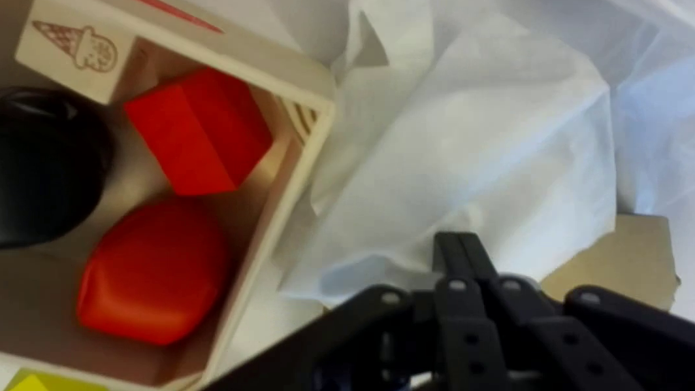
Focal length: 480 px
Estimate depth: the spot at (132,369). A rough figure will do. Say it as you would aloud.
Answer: nineteen centimetres
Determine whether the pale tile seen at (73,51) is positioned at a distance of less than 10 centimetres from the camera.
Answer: no
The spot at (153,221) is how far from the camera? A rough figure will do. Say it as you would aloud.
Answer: nineteen centimetres
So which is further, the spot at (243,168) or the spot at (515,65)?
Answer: the spot at (243,168)
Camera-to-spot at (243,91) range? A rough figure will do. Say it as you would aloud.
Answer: nineteen centimetres
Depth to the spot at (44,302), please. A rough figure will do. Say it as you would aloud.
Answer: twenty centimetres
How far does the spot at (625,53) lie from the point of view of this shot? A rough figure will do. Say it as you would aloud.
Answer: twenty centimetres
